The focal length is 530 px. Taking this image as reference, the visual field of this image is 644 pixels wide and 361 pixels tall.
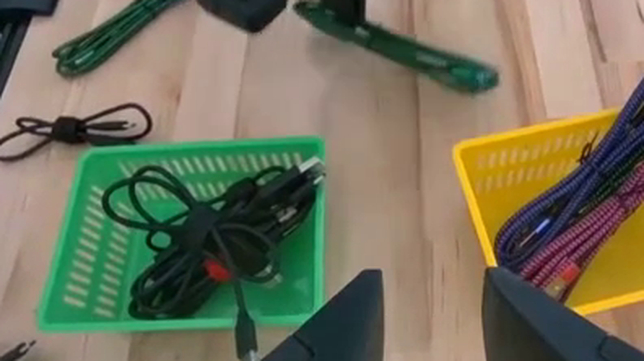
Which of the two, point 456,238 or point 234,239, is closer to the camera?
point 234,239

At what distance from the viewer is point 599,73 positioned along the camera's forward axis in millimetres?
379

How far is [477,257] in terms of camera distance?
0.327 m

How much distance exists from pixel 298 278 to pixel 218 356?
0.217 ft

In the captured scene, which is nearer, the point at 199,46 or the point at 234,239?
the point at 234,239

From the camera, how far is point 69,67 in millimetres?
451

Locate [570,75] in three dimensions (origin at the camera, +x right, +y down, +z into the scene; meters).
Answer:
(0.189, -0.080, 0.382)

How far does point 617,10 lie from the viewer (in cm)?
40.5

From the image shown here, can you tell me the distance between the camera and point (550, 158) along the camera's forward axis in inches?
12.60

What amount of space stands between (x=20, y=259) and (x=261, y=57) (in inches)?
8.83

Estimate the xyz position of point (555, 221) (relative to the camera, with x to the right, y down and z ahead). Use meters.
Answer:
(0.131, 0.023, 0.281)

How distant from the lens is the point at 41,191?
0.405m

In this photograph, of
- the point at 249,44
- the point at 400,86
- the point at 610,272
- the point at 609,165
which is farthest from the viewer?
the point at 249,44

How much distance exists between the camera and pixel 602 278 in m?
0.302

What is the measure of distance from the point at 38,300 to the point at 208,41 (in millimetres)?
232

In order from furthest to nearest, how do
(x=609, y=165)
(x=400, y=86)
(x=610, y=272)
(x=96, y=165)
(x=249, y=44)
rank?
1. (x=249, y=44)
2. (x=400, y=86)
3. (x=96, y=165)
4. (x=610, y=272)
5. (x=609, y=165)

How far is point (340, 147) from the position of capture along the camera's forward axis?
0.383 metres

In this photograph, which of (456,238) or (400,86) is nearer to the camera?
(456,238)

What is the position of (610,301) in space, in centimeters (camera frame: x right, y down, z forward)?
(14.6, 6.1, 24.8)

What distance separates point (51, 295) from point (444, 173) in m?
0.247

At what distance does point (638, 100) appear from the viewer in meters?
0.272

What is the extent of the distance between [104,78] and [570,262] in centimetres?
37.7

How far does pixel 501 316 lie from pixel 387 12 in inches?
15.37
